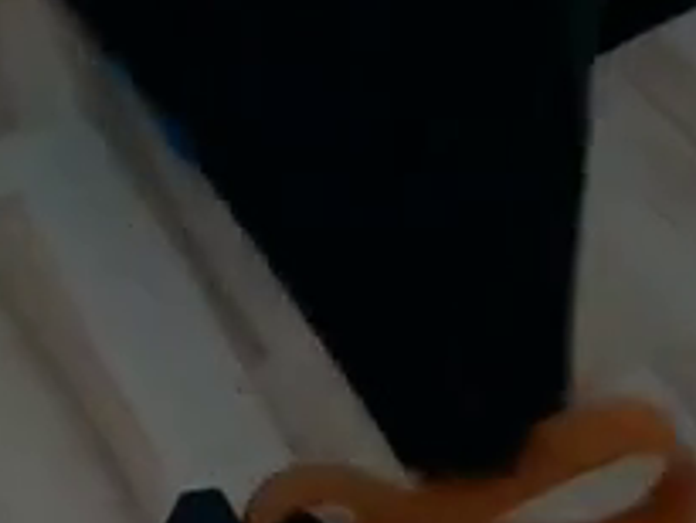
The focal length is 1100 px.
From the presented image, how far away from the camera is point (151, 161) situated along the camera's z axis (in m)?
0.45

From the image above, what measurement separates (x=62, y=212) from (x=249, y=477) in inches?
5.53

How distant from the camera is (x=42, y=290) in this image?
42.4 cm

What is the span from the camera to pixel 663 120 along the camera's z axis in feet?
1.47

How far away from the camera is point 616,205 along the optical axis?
42.9 centimetres

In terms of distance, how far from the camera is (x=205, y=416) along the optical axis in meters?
0.39

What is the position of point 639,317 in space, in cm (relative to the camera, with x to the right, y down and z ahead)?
(9.7, 2.1, 40.4)

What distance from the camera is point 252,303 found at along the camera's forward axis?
0.42 m

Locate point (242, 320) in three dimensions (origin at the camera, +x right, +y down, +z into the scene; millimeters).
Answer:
(-40, 23, 413)

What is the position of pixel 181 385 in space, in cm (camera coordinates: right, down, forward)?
(-6.2, 4.5, 40.0)

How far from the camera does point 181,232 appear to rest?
1.426 ft

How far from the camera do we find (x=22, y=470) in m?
0.39

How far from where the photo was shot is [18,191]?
0.45 meters
